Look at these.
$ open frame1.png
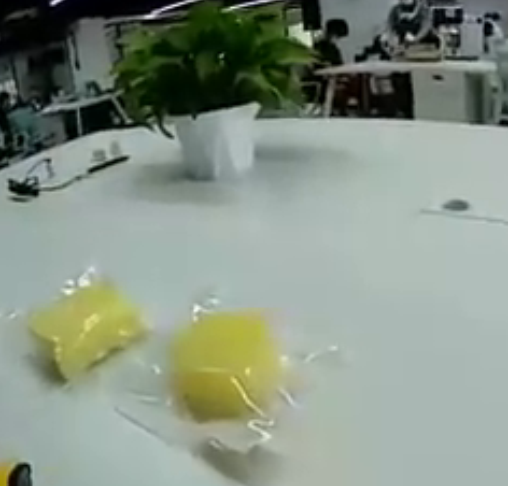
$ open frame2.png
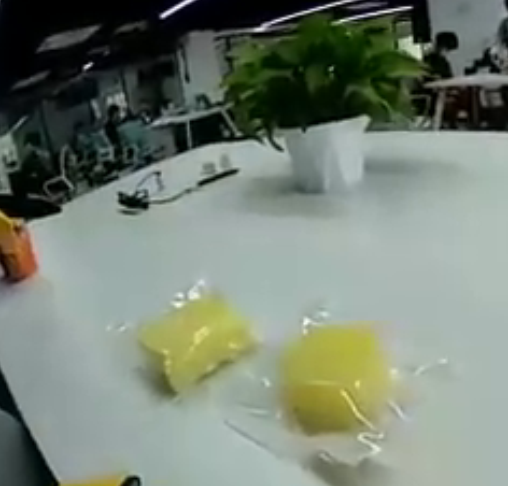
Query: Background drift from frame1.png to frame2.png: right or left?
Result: right
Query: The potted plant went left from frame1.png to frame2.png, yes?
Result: no
